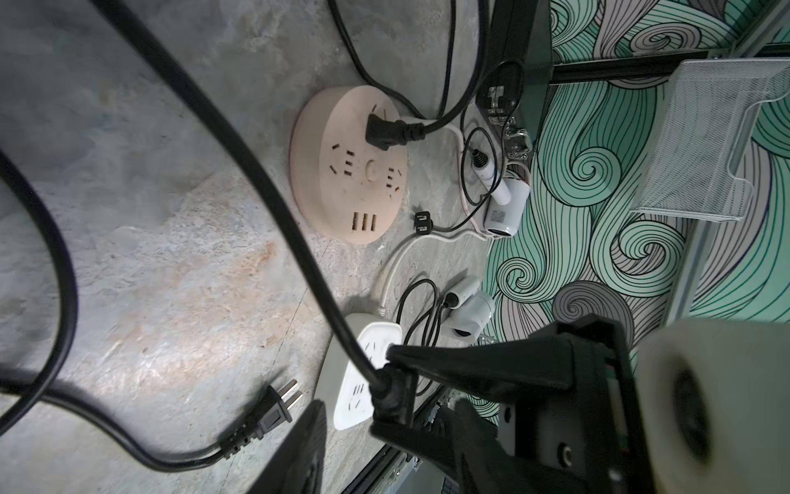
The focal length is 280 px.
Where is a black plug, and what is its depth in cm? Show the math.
Location: (385, 132)
Edges: (366, 129), (418, 139)
Size in the image = sqrt((418 - 366)^2 + (139 - 129)^2) = 53 px
Physical size ≈ 3.8 cm
Depth = focal length * physical size / size in the image = 280 * 3.8 / 53 = 20.1 cm
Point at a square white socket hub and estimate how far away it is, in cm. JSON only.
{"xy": [341, 388], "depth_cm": 24.1}
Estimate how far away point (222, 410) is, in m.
0.181
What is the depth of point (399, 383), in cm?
12.0
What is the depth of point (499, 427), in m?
0.158
